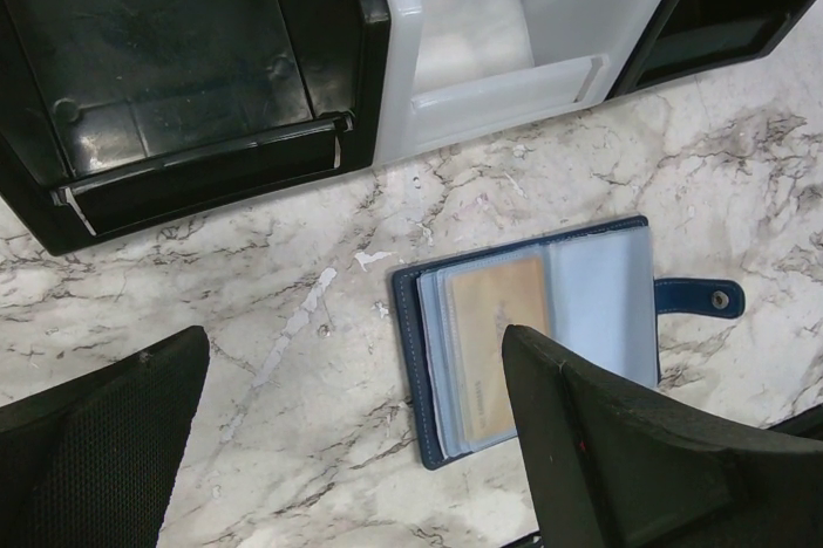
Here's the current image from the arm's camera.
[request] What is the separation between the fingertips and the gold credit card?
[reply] 12.4 centimeters.
